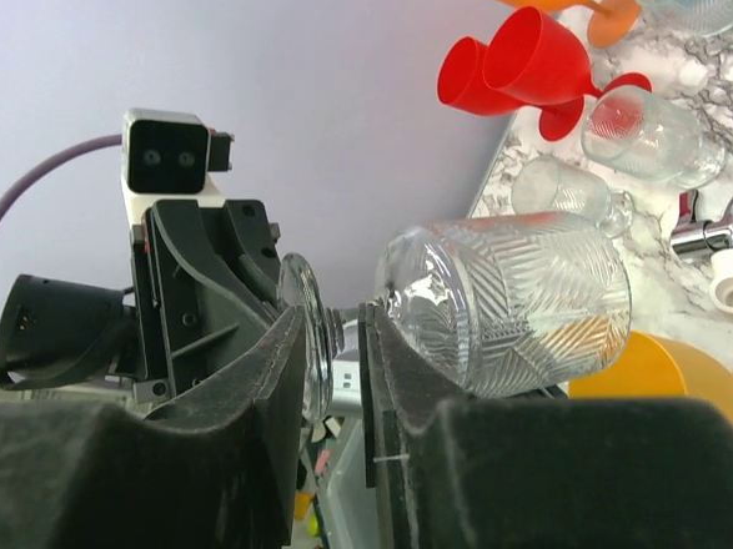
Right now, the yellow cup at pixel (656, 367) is ten inches from the gripper tips.
